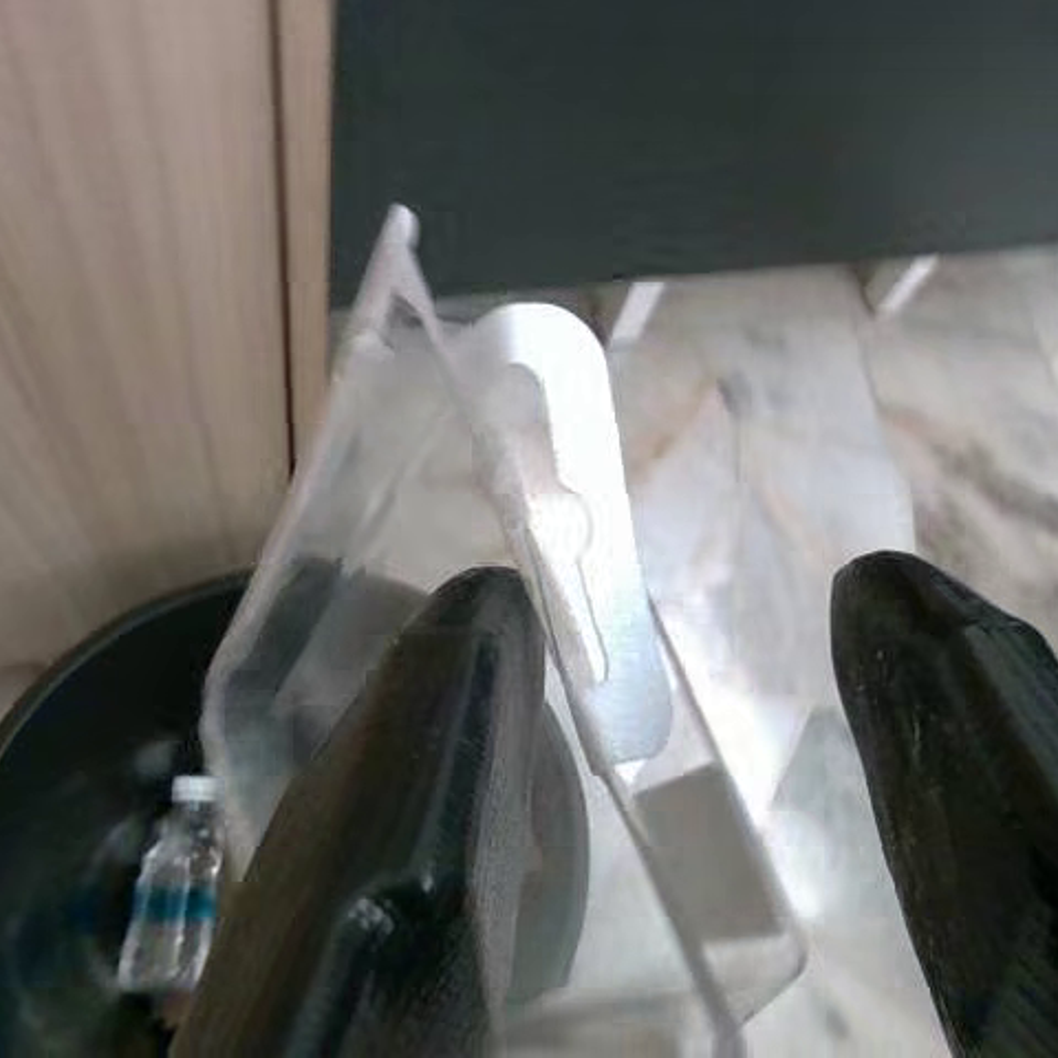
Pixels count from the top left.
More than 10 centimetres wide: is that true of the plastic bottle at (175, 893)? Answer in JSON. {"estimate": false}
